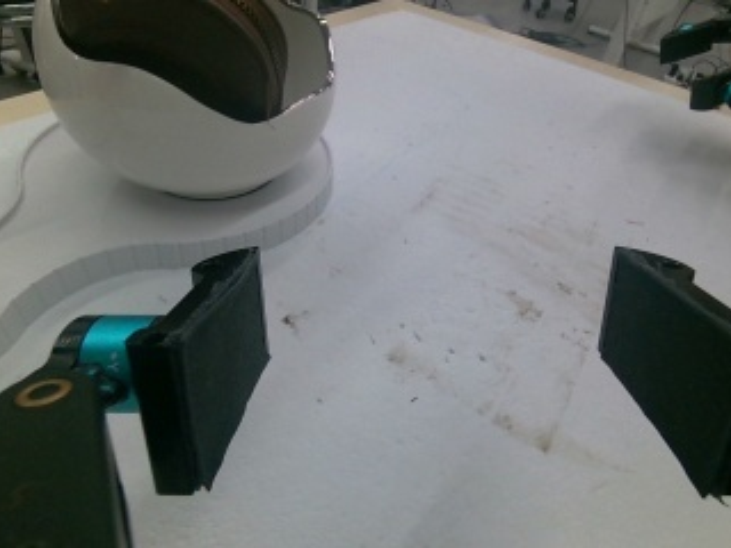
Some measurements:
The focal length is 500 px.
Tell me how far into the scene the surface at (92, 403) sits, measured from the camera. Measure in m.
0.063 m
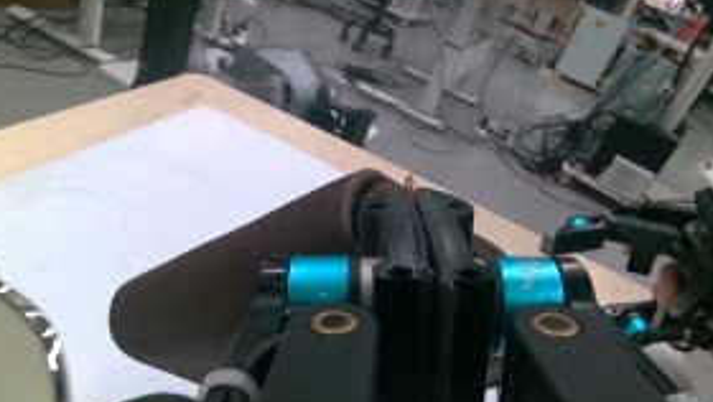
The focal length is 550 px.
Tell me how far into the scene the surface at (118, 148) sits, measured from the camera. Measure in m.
0.430 m
